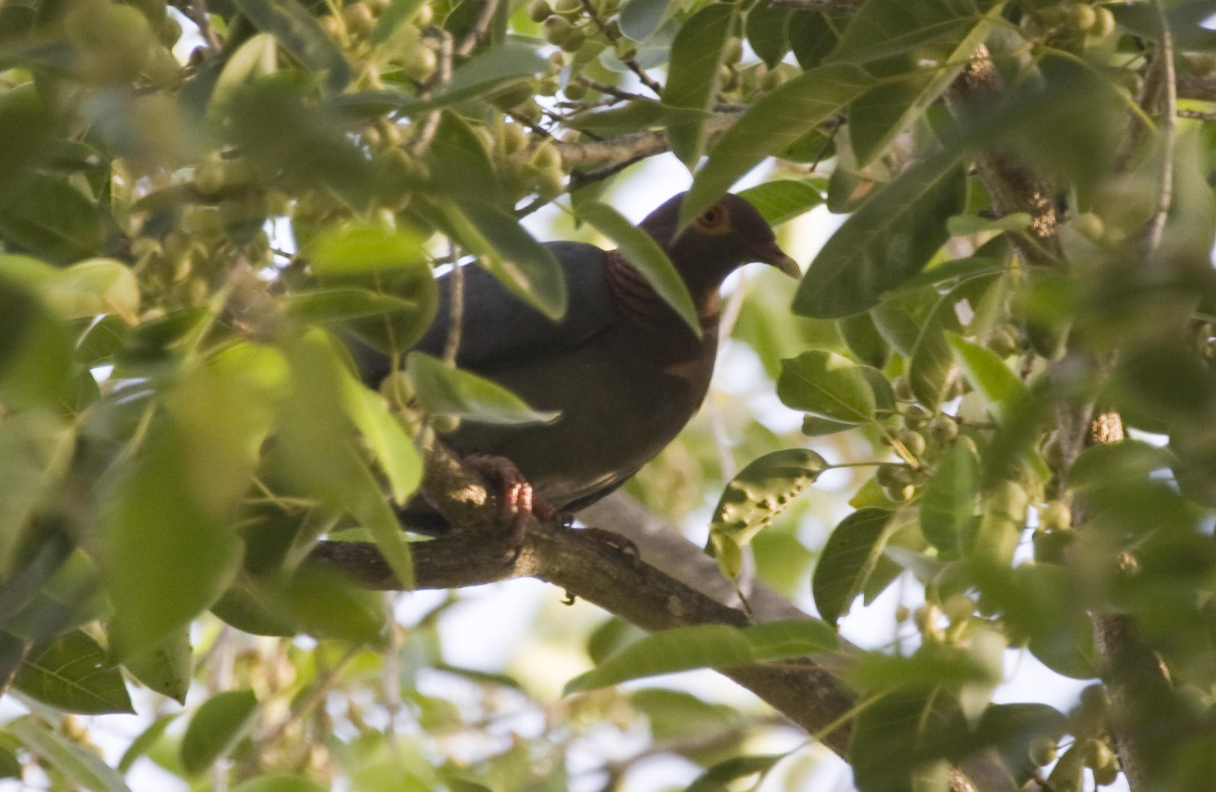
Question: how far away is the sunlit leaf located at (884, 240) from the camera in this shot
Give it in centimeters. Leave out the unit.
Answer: 82.8

